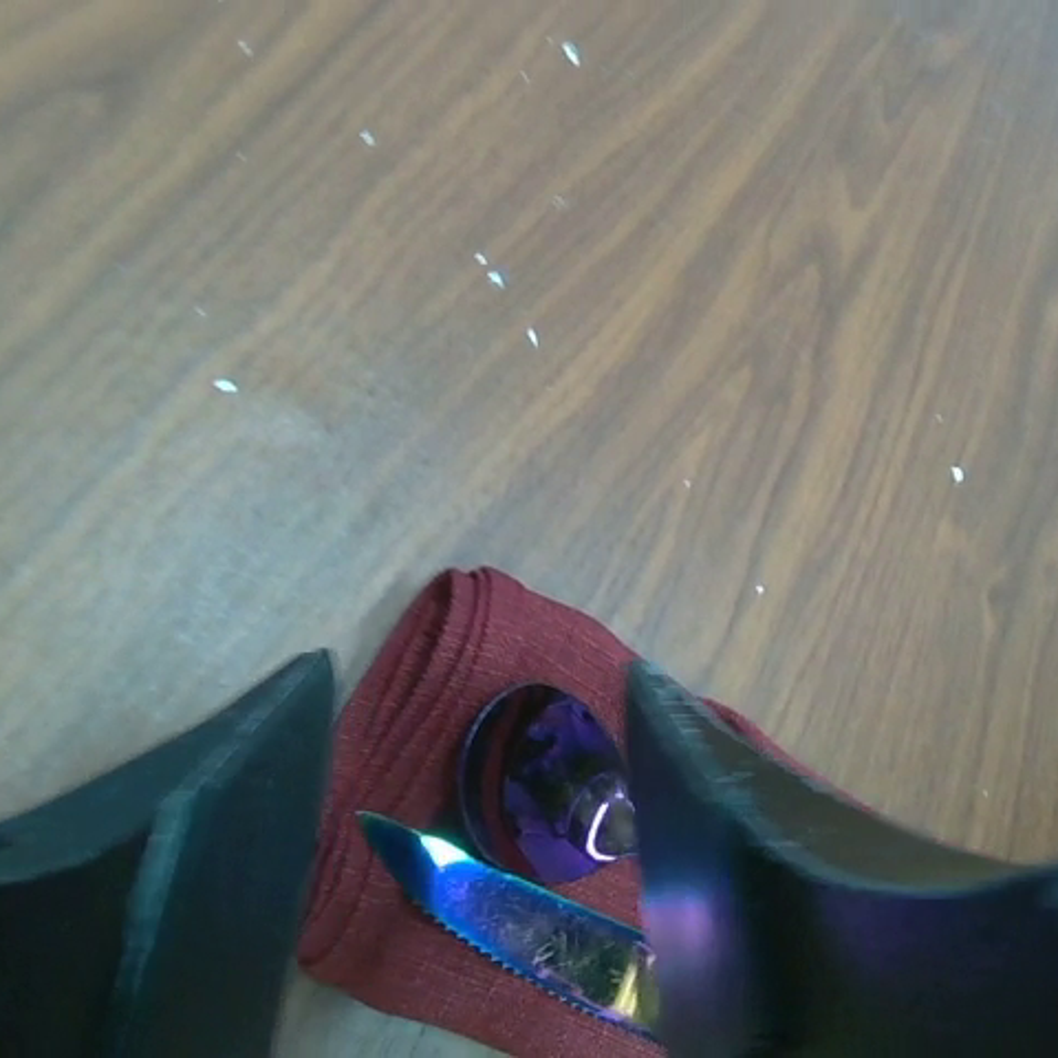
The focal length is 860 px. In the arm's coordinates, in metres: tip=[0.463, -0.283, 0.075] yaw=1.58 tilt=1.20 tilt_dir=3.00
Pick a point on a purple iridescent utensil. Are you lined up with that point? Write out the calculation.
Purple iridescent utensil: at (545, 810)
Where the gripper would land, going straight down: (420, 704)
Gap right in the image ≈ 0.026 m
Gap up in the image ≈ -0.021 m
Image right, in the arm's axes = (cos(yaw), sin(yaw)) = (cos(1.58), sin(1.58)) = (-0.009, 1.000)
Image up, in the arm's axes = (-sin(yaw), cos(yaw)) = (-1.000, -0.009)
Move = gap right × image right + gap up × image up = 0.026 × (-0.009, 1.000) + (-0.021) × (-1.000, -0.009) = (0.021, 0.026) m
Target = tip + move = (0.463, -0.283) + (0.021, 0.026) = (0.484, -0.257) m
Distance to move = √(0.021² + 0.026²) = 0.033 m
Lined up (within 0.02 m)? 0.033 ≥ 0.02, so no
